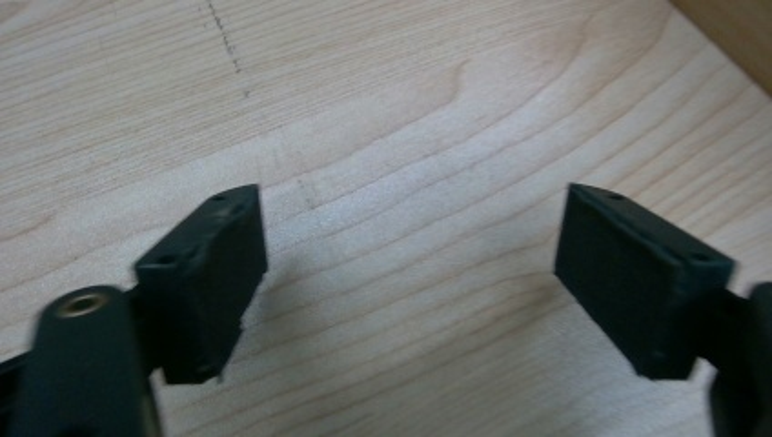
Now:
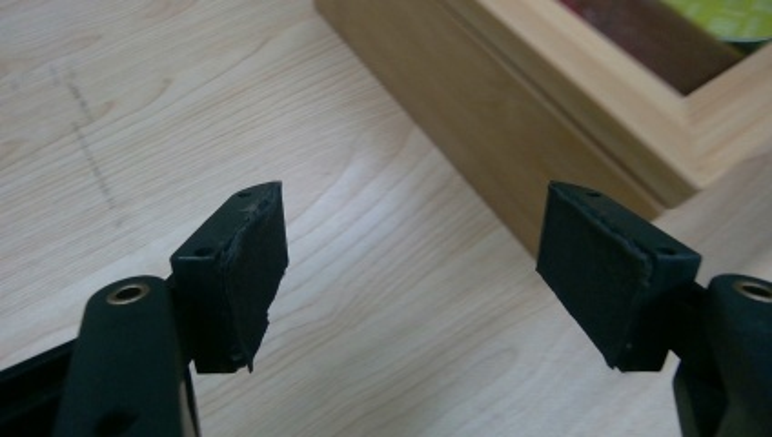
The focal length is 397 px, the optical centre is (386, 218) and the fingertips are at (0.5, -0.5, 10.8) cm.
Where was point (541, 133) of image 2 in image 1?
out of view
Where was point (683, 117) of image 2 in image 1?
out of view
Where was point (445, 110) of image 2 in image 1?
out of view
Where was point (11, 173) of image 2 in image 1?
[111, 14]
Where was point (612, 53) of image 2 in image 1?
out of view
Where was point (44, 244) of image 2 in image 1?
[147, 108]
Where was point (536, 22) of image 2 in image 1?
out of view
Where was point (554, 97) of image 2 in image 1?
out of view
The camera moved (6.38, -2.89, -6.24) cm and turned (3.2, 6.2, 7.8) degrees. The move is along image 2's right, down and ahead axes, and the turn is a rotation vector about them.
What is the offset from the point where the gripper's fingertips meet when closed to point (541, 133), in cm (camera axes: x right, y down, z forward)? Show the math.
In image 1: out of view, so can't triangulate
Depth ~ 14.4 cm
Right of the camera = (x - centre x) * depth / focal length = (541 - 386) * 14.4 / 397 = 5.6 cm
Down from the camera = (y - centre y) * depth / focal length = (133 - 218) * 14.4 / 397 = -3.1 cm
Offset = (right, down, depth) - fingertips = (5.6, -3.1, 14.4) - (0.5, -0.5, 10.8) = (5.1, -2.6, 3.6) cm
Between the fingers? no
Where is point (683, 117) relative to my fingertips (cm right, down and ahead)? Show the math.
In image 1: out of view, so can't triangulate
Depth ~ 11.7 cm
Right of the camera = (x - centre x) * depth / focal length = (683 - 386) * 11.7 / 397 = 8.8 cm
Down from the camera = (y - centre y) * depth / focal length = (117 - 218) * 11.7 / 397 = -3.0 cm
Offset = (right, down, depth) - fingertips = (8.8, -3.0, 11.7) - (0.5, -0.5, 10.8) = (8.3, -2.5, 0.9) cm
Between the fingers? no
